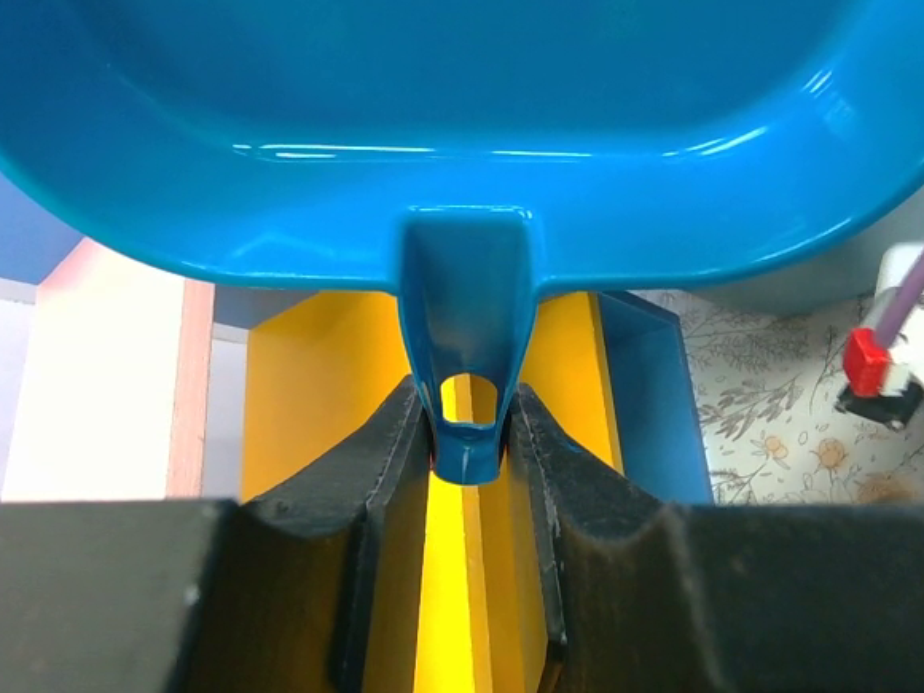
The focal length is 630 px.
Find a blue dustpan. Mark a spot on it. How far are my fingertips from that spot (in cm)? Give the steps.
Where the fingertips would meet: at (469, 393), depth ~ 14.9 cm
Blue dustpan: at (475, 125), depth ~ 9.8 cm
Ahead = object depth - fingertip depth = 9.8 - 14.9 = -5.1 cm
Right of the fingertips ~ 0.1 cm
Down from the fingertips ~ -4.8 cm
Straight-line distance = sqrt(ahead**2 + right**2 + down**2) = sqrt((-5.1)**2 + 0.1**2 + (-4.8)**2) = 7.0 cm
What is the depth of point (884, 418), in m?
0.227
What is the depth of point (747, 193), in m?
0.091
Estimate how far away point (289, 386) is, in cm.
39.1
